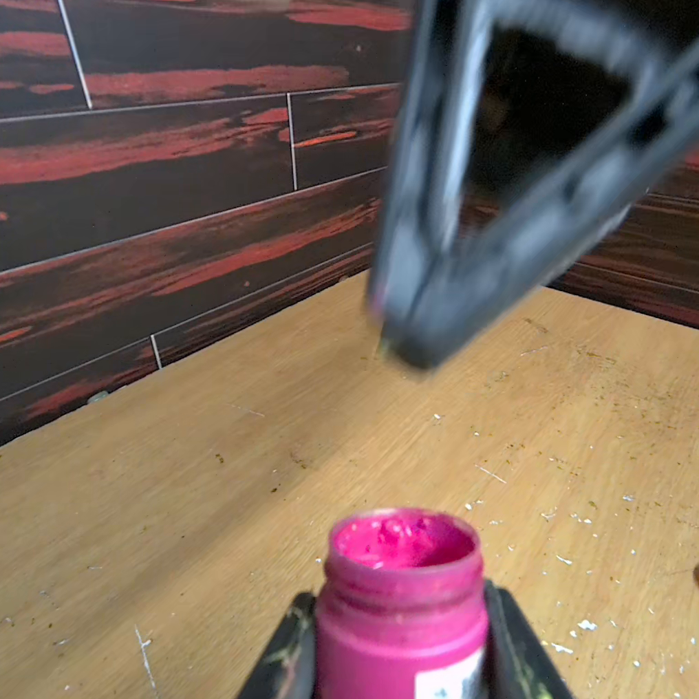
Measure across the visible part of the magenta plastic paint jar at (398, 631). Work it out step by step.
Real size ≈ 2.8 cm
Opposite edges: (317, 631), (487, 633)
Apparent size = √((487 - 317)² + (633 - 631)²) = 170 px
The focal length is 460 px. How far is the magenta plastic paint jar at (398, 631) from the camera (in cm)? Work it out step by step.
Depth = focal length × real size / apparent size = 460 × 2.8 / 170 = 7.6 cm
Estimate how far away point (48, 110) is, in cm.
38.6
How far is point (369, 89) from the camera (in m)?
0.661
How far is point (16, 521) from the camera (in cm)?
36.4
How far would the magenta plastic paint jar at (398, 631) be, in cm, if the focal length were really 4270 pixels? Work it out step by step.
Depth = focal length × real size / apparent size = 4270 × 2.8 / 170 = 70.3 cm
